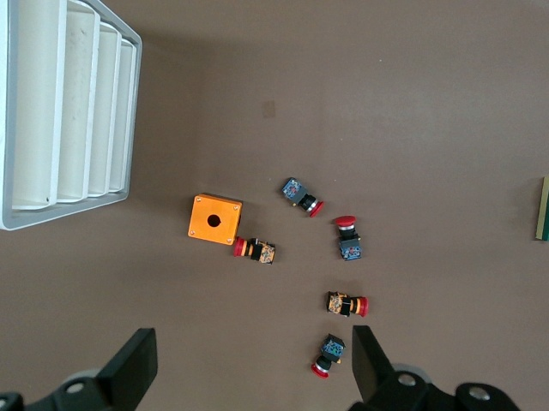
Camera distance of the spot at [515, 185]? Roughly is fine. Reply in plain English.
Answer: Measured from the camera, the spot at [515, 185] is 62 centimeters away.
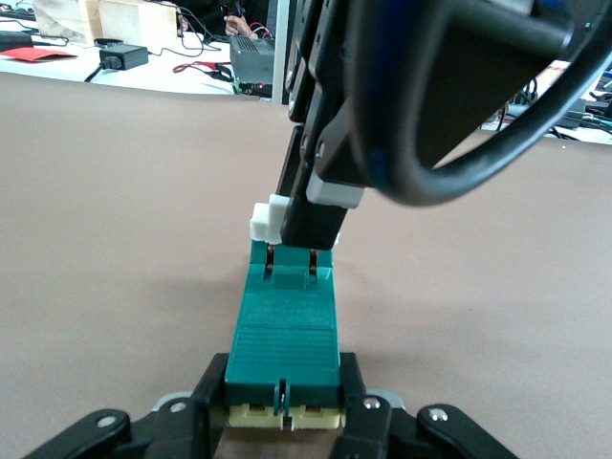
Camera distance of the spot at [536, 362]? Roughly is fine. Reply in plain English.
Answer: Measured from the camera, the spot at [536, 362] is 19 centimeters away.
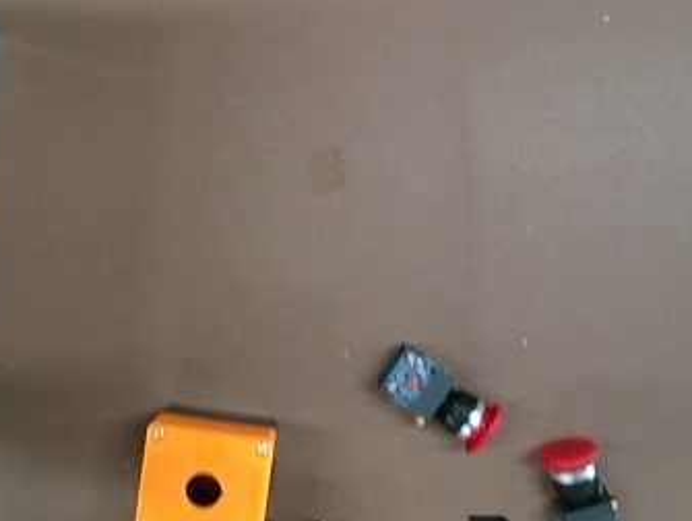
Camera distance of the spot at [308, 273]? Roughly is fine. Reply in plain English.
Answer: Measured from the camera, the spot at [308, 273] is 54 centimeters away.
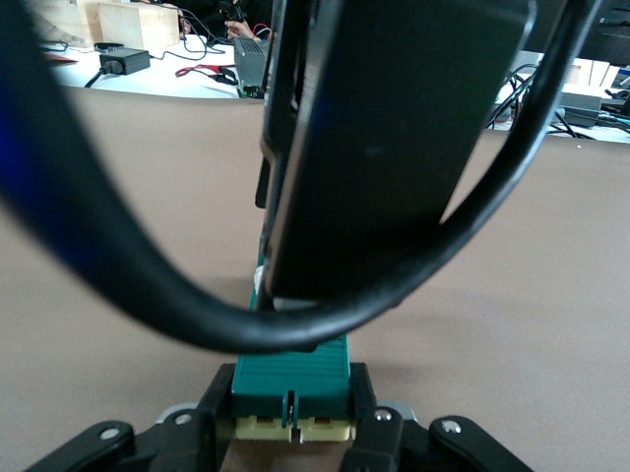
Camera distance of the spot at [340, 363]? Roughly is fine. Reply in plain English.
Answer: Measured from the camera, the spot at [340, 363] is 14 centimeters away.
